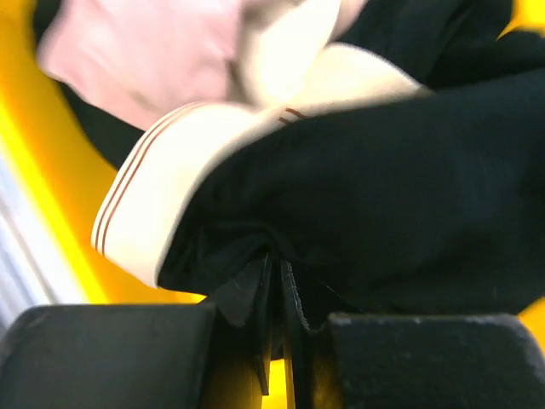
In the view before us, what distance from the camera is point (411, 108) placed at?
119 millimetres

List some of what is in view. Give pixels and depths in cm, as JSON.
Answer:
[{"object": "cream waistband", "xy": [196, 170], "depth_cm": 10.6}, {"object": "black garment", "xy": [383, 196], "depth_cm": 12.4}]

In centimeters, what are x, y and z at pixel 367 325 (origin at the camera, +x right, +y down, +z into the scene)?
(0.9, 1.2, 3.5)

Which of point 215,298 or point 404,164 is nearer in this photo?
point 215,298

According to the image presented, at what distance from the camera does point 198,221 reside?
115mm

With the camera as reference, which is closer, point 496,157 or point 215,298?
point 215,298

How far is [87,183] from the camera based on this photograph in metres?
0.186

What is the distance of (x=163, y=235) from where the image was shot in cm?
11.4

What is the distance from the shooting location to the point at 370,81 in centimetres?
11.9

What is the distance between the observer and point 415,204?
12.5 centimetres

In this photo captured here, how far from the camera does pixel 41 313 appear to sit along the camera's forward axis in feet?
0.111

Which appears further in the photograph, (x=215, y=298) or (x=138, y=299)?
(x=138, y=299)

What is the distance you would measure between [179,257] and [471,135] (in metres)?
0.115

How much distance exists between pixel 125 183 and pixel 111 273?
89 mm

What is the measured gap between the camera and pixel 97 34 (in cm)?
13.7

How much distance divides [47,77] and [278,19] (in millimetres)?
146

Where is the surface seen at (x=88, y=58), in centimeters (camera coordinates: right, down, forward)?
(-8.3, -6.6, 14.4)

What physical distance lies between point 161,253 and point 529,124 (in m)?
0.141
